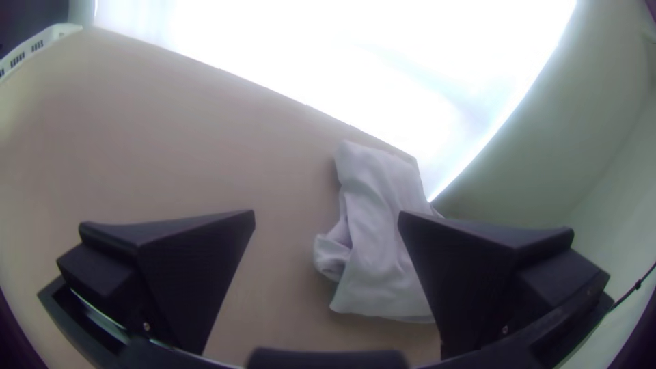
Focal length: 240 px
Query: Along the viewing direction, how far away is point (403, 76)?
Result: Roughly 63.5 cm.
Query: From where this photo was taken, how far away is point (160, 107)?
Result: Roughly 32.8 cm.
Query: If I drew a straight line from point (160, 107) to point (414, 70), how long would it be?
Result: Roughly 63.6 cm.
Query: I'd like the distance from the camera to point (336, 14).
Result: Roughly 55.9 cm.
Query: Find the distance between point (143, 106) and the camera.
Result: Roughly 31.0 cm.
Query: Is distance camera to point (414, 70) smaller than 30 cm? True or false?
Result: False.
